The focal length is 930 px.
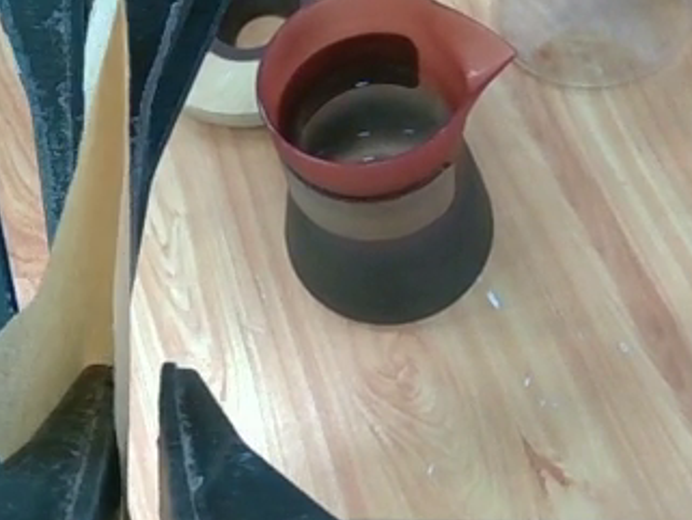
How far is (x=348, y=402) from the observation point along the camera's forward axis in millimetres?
408

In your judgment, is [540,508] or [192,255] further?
[192,255]

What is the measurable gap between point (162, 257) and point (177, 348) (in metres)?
0.047

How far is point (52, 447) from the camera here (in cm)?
10.1

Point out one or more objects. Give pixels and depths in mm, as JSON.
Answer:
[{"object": "coffee filter", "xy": [89, 268], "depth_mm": 131}, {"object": "dark red-brown carafe", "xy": [380, 180], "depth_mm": 316}]

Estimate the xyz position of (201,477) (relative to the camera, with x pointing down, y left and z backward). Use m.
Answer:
(0.023, 0.015, -0.095)

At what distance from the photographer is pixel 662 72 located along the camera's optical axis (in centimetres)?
45.4

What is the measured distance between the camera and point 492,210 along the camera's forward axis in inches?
16.81

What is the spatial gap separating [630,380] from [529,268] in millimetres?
61

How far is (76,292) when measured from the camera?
0.132 meters

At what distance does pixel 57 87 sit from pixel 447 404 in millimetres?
296

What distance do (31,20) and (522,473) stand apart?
31.0 cm

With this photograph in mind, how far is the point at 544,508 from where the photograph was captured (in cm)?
38.5

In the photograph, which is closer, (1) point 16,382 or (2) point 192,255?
(1) point 16,382

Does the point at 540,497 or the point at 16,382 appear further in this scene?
the point at 540,497

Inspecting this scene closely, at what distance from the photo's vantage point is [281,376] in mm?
416

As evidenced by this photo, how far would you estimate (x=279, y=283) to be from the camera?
0.433 m

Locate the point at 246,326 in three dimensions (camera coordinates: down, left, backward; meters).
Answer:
(0.031, 0.047, -0.426)
